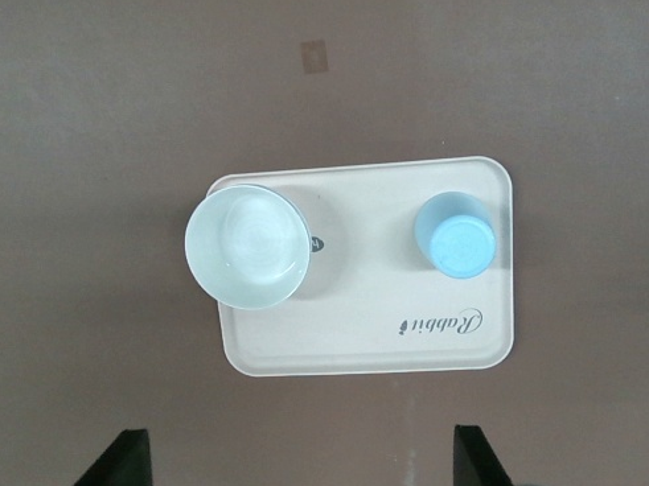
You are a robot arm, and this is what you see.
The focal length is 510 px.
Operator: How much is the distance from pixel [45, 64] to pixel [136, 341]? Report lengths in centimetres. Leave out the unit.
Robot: 30.6
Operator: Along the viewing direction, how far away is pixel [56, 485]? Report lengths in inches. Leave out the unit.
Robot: 25.0
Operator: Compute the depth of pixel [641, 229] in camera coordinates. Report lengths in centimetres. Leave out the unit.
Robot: 49.0
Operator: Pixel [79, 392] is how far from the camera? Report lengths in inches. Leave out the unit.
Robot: 23.7
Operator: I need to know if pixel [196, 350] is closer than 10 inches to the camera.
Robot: no
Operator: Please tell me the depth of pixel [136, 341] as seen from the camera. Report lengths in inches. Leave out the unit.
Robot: 22.8
